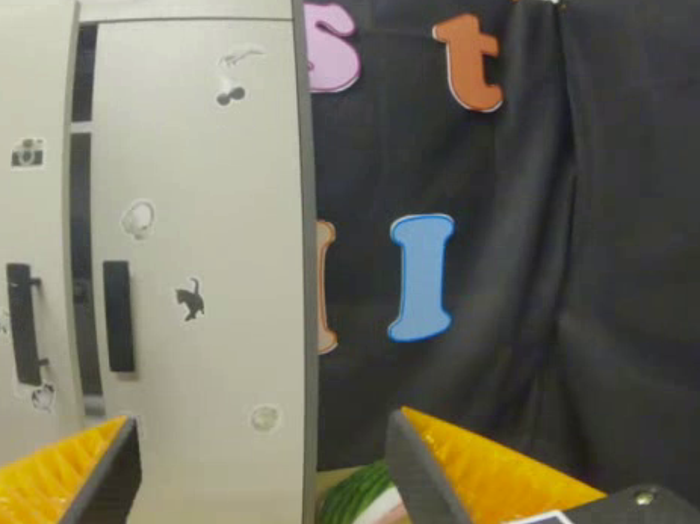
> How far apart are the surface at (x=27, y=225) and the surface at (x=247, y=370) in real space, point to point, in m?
around 0.332 m
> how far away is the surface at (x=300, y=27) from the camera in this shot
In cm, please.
around 58.4 cm
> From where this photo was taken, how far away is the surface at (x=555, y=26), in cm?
around 119.3 cm
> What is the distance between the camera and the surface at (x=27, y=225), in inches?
around 17.3 in
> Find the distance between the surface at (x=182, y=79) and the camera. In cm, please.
around 53.6 cm
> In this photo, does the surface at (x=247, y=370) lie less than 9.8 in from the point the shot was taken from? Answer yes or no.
no
